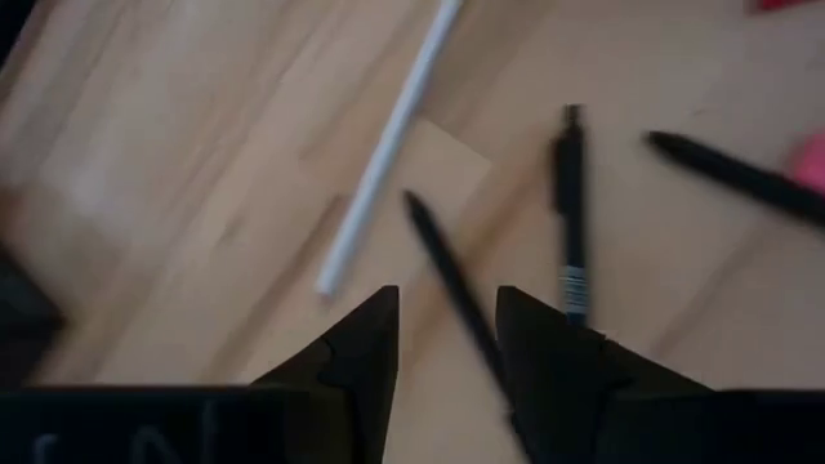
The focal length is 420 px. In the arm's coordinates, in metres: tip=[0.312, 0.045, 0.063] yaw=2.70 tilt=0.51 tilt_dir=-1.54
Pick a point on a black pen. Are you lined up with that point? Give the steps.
Black pen: pixel (445, 270)
Where the gripper would land: (481, 296)
Gap right in the image ≈ -0.014 m
Gap up in the image ≈ 0.011 m
Image right, in the arm's axes = (cos(yaw), sin(yaw)) = (cos(2.70), sin(2.70)) = (-0.904, 0.427)
Image up, in the arm's axes = (-sin(yaw), cos(yaw)) = (-0.427, -0.904)
Move = gap right × image right + gap up × image up = -0.014 × (-0.904, 0.427) + 0.011 × (-0.427, -0.904) = (0.008, -0.016) m
Goal = tip + move = (0.312, 0.045) + (0.008, -0.016) = (0.320, 0.029) m
Length of the move = √(0.008² + (-0.016)²) = 0.018 m
Lined up (within 0.02 m)? 0.018 < 0.02, so yes
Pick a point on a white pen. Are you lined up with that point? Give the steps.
White pen: pixel (387, 147)
Where the gripper would land: (481, 296)
Gap right in the image ≈ -0.039 m
Gap up in the image ≈ 0.066 m
Image right, in the arm's axes = (cos(yaw), sin(yaw)) = (cos(2.70), sin(2.70)) = (-0.904, 0.427)
Image up, in the arm's axes = (-sin(yaw), cos(yaw)) = (-0.427, -0.904)
Move = gap right × image right + gap up × image up = -0.039 × (-0.904, 0.427) + 0.066 × (-0.427, -0.904) = (0.007, -0.076) m
Goal = tip + move = (0.312, 0.045) + (0.007, -0.076) = (0.319, -0.031) m
Length of the move = √(0.007² + (-0.076)²) = 0.076 m
Lined up (within 0.02 m)? 0.076 ≥ 0.02, so no
